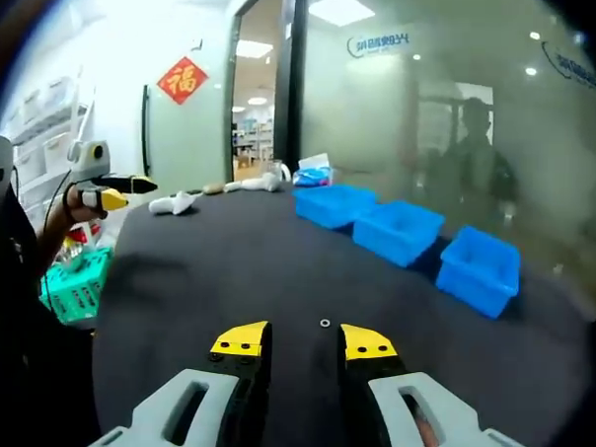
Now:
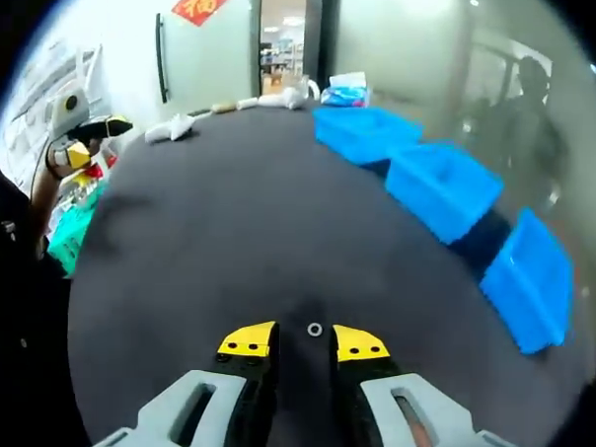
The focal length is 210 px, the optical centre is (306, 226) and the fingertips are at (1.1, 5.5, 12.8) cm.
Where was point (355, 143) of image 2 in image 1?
[327, 212]
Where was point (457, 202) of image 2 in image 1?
[408, 237]
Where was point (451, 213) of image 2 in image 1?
[404, 245]
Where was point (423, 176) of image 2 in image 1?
[382, 226]
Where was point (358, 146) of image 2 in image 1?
[329, 214]
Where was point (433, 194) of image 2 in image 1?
[390, 236]
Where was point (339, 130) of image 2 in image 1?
[314, 204]
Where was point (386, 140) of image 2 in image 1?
[350, 207]
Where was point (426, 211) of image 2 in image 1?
[386, 249]
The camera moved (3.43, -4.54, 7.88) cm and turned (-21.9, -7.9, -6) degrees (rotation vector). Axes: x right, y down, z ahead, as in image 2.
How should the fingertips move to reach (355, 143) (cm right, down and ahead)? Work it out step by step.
Match in image 1: (327, 212)
Lens distortion: too large to triangulate
Depth by eye ≈ 26.4 cm
Right of the camera ≈ 6.7 cm
Down from the camera ≈ -11.3 cm
From the fingertips = (right, down, depth) − fingertips = (6.7, -11.3, 26.4) − (1.1, 5.5, 12.8) = (5.6, -16.8, 13.6) cm
Between the fingers? no
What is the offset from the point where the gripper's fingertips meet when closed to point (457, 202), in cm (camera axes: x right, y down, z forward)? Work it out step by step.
Match in image 1: (408, 237)
Lens distortion: too large to triangulate
Depth by eye ≈ 15.7 cm
Right of the camera ≈ 14.0 cm
Down from the camera ≈ -2.2 cm
From the fingertips = (right, down, depth) − fingertips = (14.0, -2.2, 15.7) − (1.1, 5.5, 12.8) = (12.9, -7.7, 2.9) cm
Between the fingers? no
